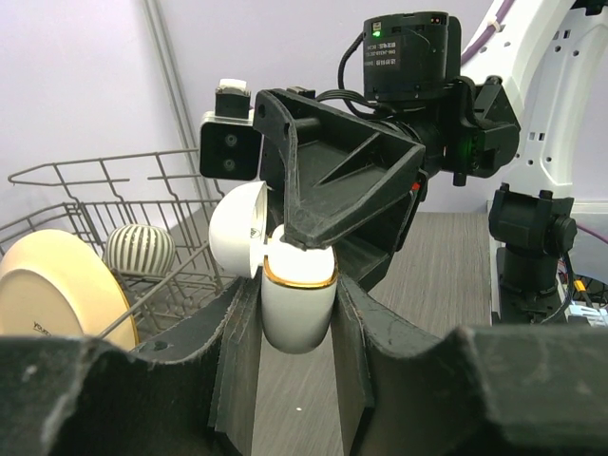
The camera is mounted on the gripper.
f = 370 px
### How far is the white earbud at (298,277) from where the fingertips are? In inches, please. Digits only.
1.4

